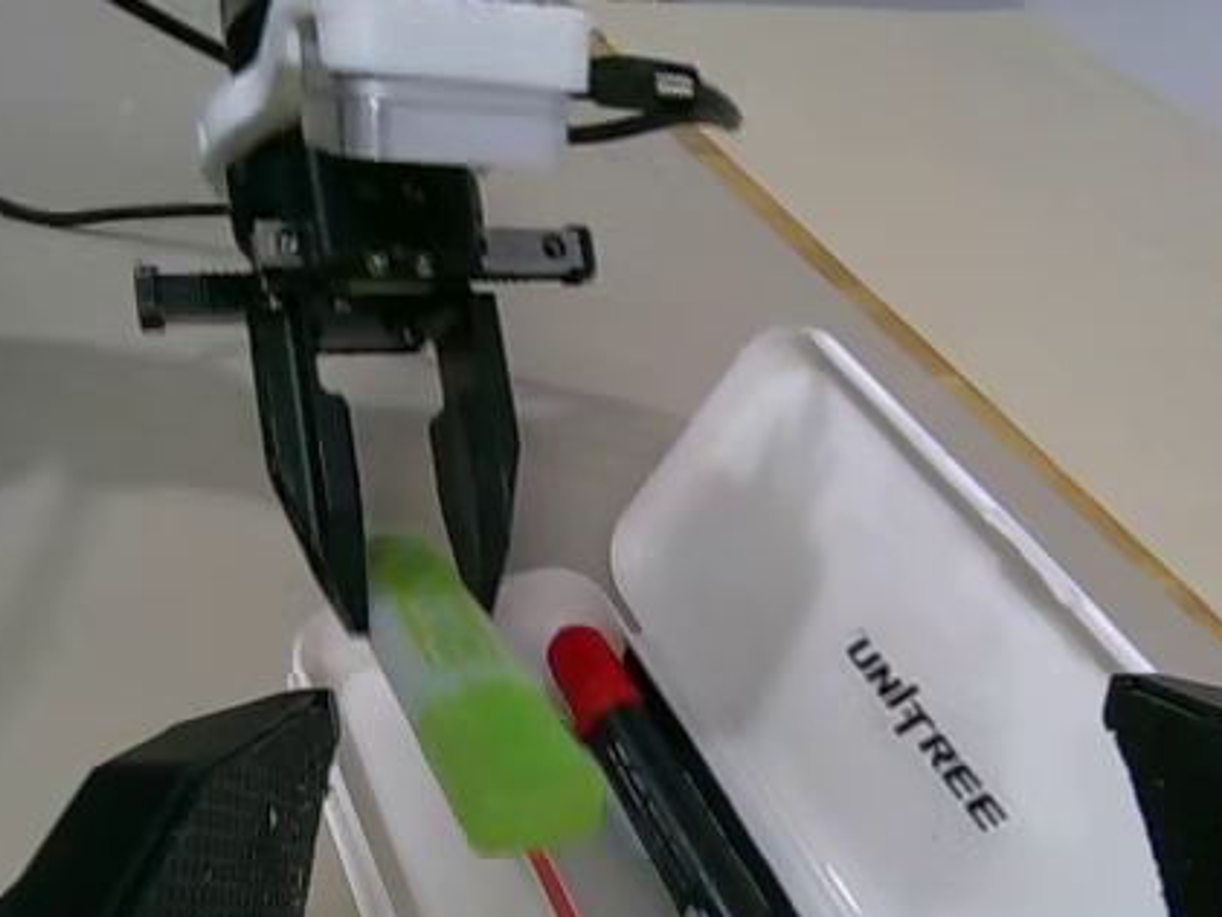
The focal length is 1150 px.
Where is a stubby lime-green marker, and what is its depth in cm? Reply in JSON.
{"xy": [521, 784], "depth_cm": 21.7}
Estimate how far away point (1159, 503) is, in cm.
43.0
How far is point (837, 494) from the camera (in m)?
0.268
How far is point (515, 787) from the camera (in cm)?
21.6
